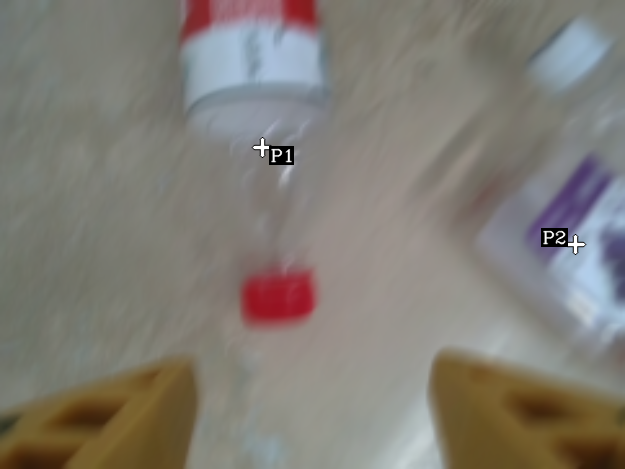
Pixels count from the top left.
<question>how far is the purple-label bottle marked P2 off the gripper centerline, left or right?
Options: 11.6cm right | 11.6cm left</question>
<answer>11.6cm right</answer>
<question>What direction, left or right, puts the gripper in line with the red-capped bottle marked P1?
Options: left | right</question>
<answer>left</answer>
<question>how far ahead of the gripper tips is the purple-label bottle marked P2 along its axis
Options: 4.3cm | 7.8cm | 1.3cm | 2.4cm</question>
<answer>7.8cm</answer>
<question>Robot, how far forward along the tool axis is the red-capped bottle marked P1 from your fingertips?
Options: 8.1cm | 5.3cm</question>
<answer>8.1cm</answer>
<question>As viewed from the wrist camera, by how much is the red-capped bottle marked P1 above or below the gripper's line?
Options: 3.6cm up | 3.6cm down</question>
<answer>3.6cm up</answer>
